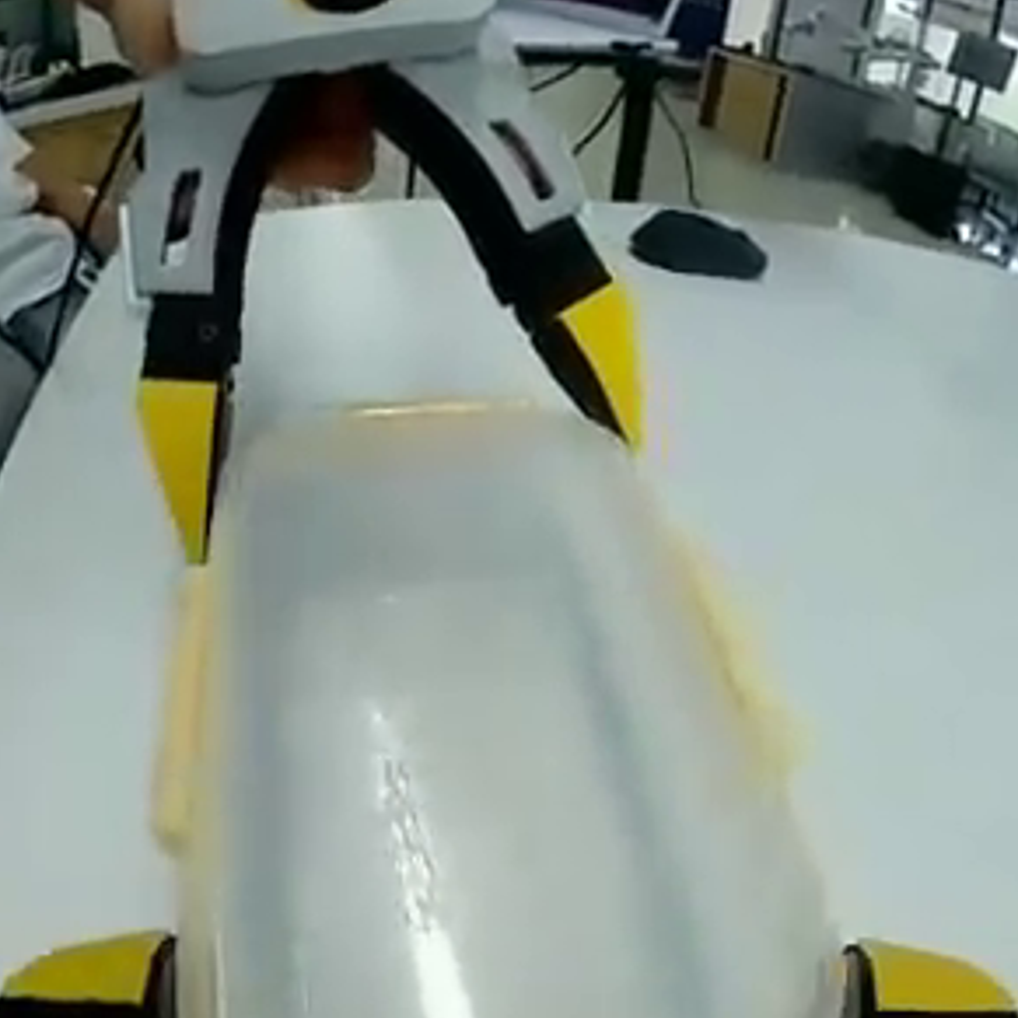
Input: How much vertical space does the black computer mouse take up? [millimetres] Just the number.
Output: 30
